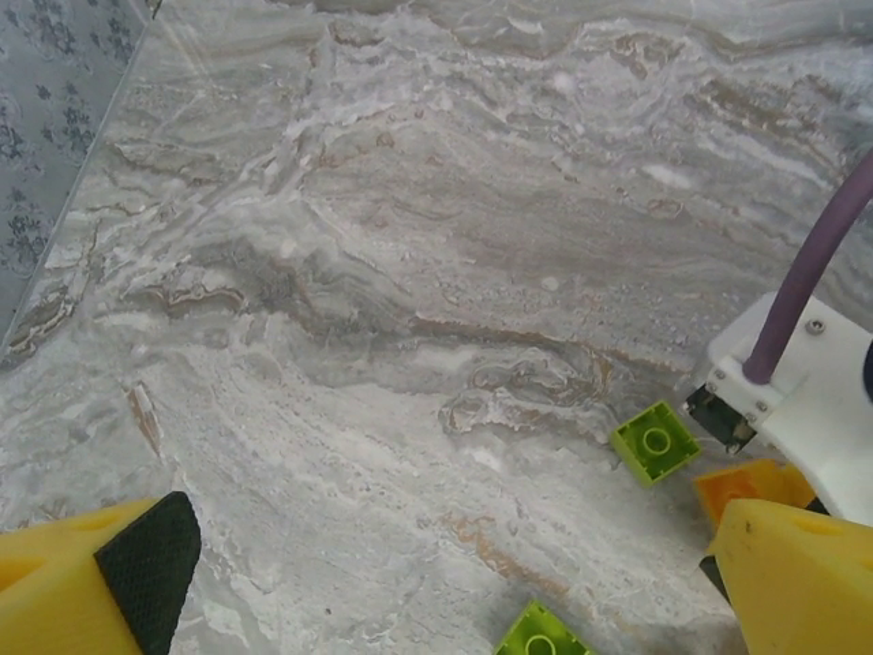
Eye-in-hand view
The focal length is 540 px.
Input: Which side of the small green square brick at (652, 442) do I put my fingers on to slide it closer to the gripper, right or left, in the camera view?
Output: right
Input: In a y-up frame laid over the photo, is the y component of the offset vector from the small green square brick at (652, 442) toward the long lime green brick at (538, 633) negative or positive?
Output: negative
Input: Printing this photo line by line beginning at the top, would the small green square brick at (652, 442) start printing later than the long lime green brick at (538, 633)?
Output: no
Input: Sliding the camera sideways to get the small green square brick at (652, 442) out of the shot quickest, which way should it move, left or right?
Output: left
